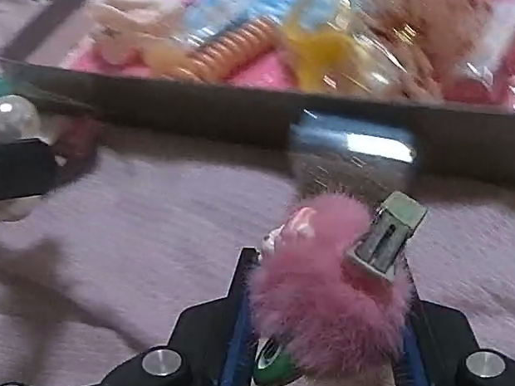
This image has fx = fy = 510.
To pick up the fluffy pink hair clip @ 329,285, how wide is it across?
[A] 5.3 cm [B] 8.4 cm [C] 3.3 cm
C
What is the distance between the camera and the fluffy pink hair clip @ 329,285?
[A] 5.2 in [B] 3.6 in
B
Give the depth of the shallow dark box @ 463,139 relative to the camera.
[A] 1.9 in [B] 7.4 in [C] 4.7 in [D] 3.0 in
B
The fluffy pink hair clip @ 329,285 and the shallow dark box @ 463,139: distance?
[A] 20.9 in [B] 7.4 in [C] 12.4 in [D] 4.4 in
D
